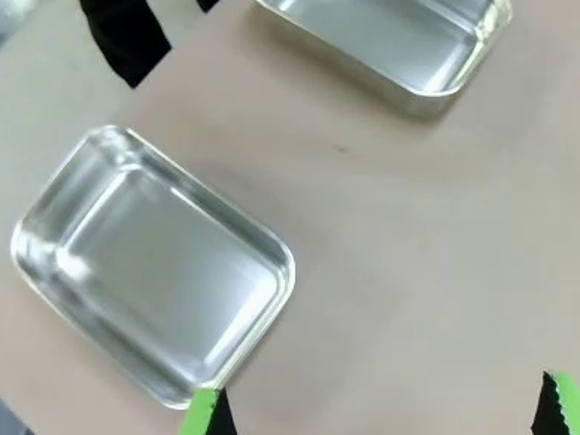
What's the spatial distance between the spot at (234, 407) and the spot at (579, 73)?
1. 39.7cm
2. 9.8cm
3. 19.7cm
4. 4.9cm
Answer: 1. 39.7cm
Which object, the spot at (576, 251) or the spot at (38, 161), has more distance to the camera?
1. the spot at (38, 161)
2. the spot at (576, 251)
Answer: 1. the spot at (38, 161)
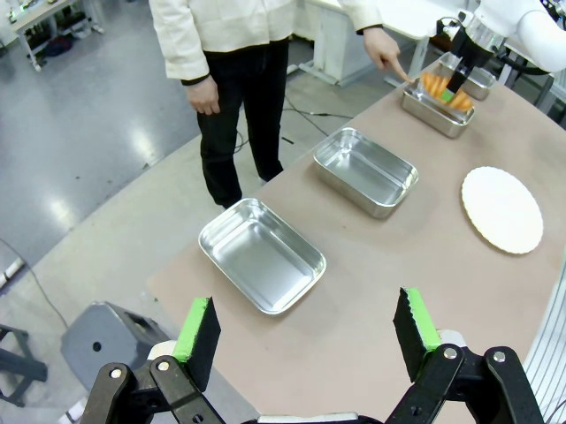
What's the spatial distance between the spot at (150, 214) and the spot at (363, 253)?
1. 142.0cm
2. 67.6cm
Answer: 1. 142.0cm
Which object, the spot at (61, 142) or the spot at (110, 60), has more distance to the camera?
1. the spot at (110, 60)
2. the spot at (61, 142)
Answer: 1. the spot at (110, 60)
